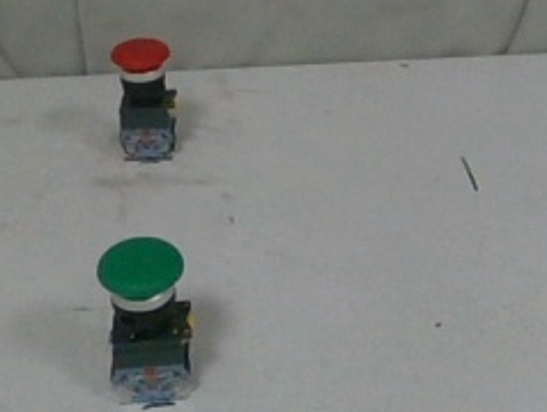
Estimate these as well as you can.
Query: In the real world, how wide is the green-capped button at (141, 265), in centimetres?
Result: 3.8 centimetres.
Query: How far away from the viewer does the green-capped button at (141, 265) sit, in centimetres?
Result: 40.6 centimetres.
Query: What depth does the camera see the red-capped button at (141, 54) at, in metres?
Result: 0.587 metres.
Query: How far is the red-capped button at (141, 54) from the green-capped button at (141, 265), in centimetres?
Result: 21.2 centimetres.
